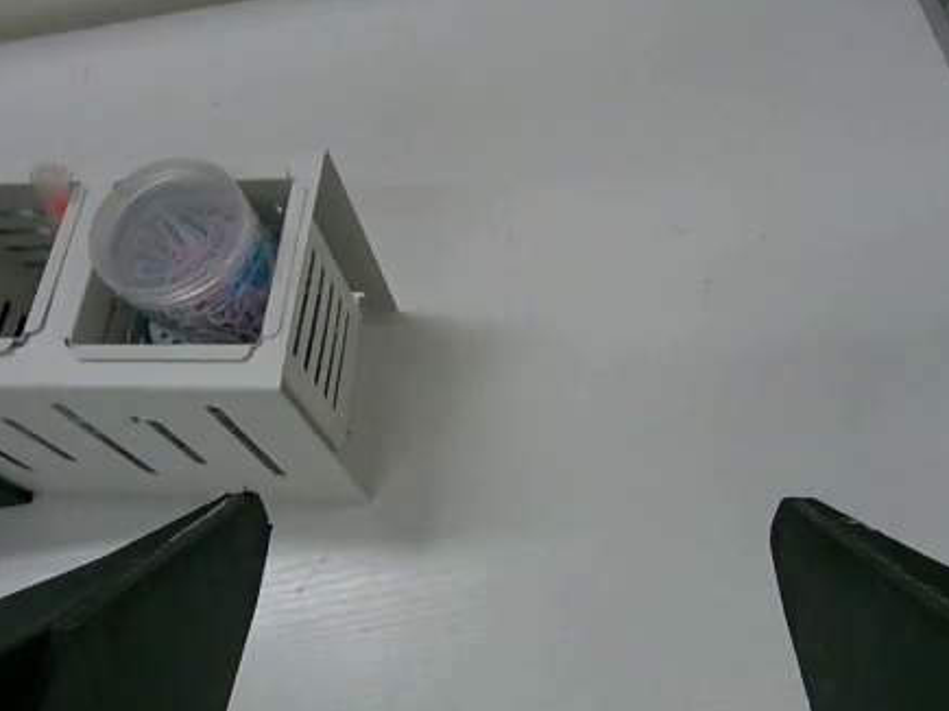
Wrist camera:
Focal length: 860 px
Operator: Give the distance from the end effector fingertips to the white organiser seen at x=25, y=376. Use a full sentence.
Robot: The Euclidean distance from the gripper fingertips to the white organiser seen at x=25, y=376 is 24.0 cm.
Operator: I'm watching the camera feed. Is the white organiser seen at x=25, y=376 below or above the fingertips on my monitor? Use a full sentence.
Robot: The white organiser seen at x=25, y=376 appears above the fingertips in the photo.
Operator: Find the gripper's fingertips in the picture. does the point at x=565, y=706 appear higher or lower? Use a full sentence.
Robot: The point at x=565, y=706 is lower in the picture.
